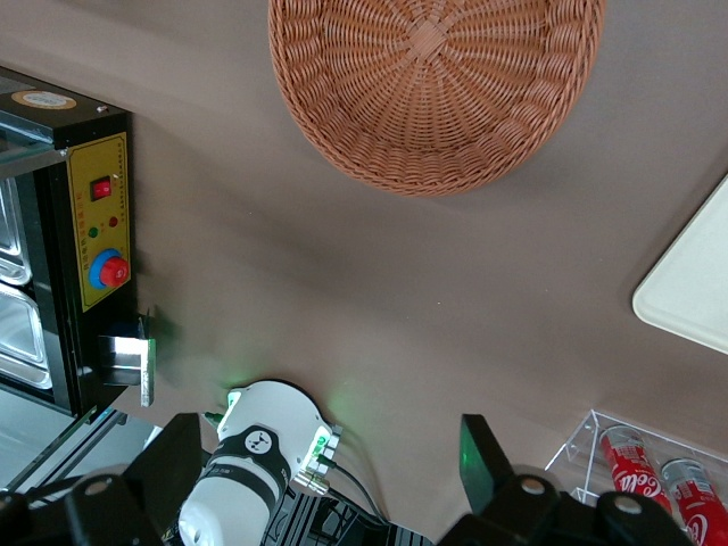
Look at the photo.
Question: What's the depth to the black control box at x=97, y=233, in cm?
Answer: 55.8 centimetres

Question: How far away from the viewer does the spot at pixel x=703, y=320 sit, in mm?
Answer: 505 millimetres

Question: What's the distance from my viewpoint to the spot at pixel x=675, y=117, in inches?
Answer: 16.5 inches

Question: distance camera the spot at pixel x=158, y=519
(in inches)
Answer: 4.7 inches

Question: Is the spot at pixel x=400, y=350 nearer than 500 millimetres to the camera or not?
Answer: no

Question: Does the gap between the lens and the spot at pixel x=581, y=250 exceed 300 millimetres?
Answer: yes

